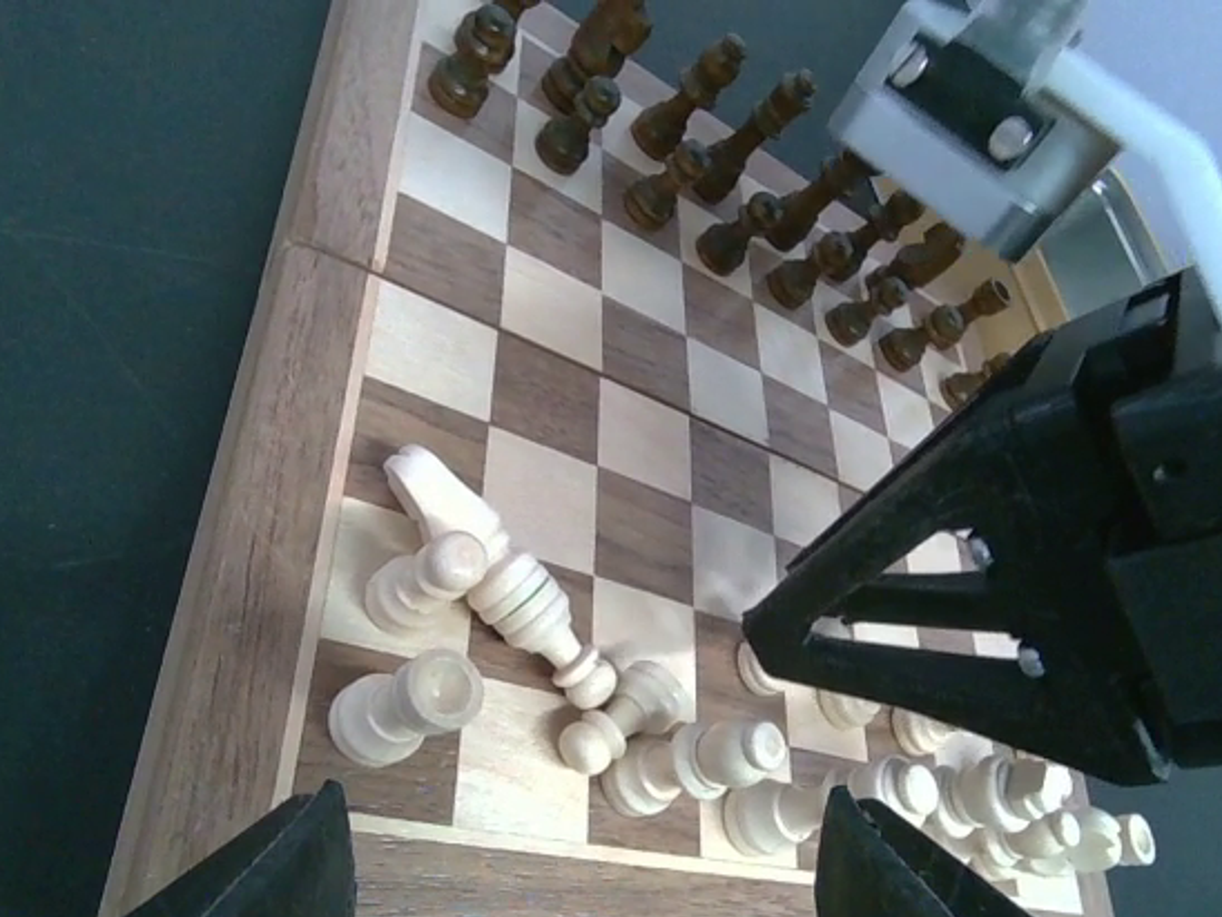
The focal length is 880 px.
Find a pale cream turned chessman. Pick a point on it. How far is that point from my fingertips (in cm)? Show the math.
Where the fingertips would meet: pixel (588, 844), depth ≈ 9.6 cm
Pale cream turned chessman: pixel (384, 715), depth ≈ 14.6 cm
Forward = object depth - fingertip depth = 14.6 - 9.6 = 5.0 cm
Right of the fingertips ≈ -3.4 cm
Down from the fingertips ≈ -0.4 cm
Straight-line distance = √(forward² + right² + down²) = √(5.0² + (-3.4)² + (-0.4)²) = 6.1 cm
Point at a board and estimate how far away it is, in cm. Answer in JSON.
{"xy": [665, 429], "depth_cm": 23.7}
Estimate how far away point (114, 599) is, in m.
0.166
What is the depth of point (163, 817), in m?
0.135
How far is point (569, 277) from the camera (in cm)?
23.8
